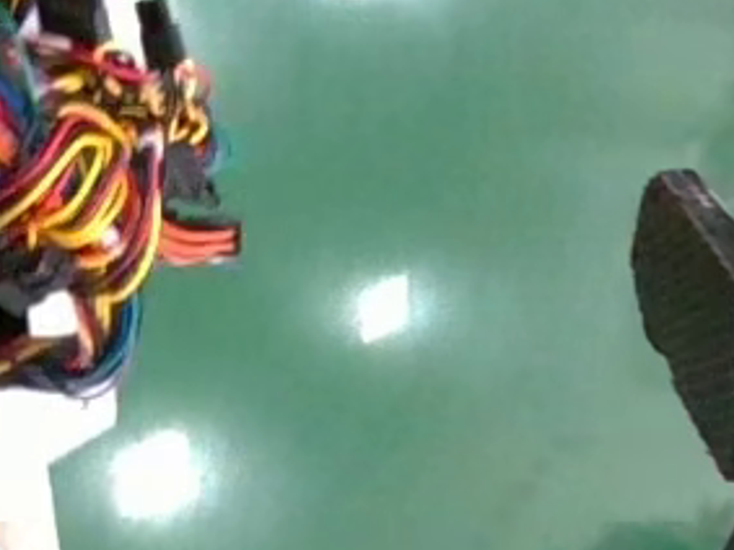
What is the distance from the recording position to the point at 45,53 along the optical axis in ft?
0.853

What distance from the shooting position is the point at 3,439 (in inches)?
12.85

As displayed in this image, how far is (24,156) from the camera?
9.13 inches

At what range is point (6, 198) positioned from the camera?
0.237 metres

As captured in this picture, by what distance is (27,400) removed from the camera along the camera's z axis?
12.95 inches
